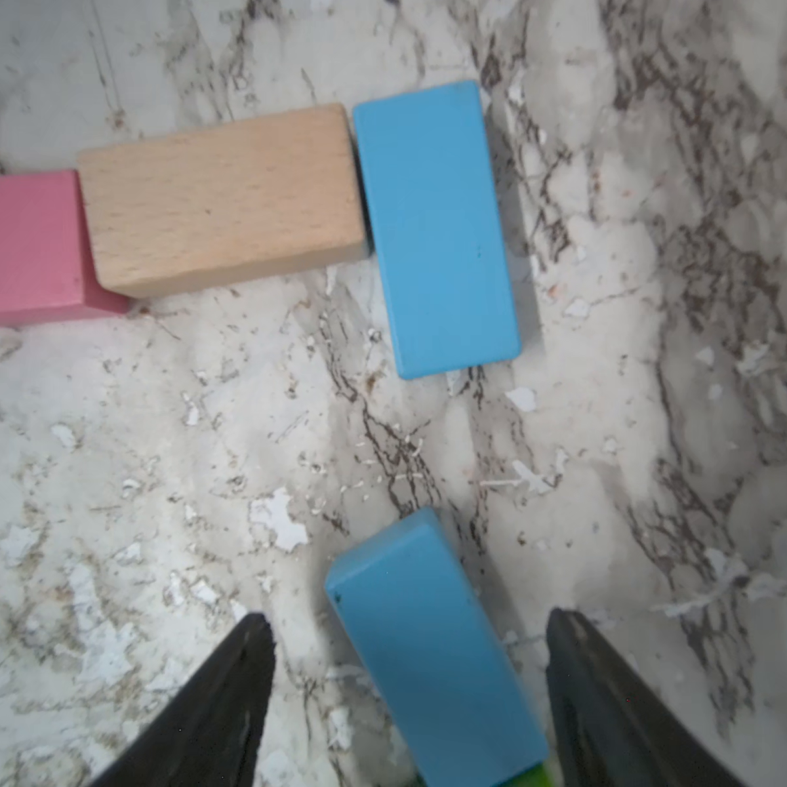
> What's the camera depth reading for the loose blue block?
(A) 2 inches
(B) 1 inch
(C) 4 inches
C
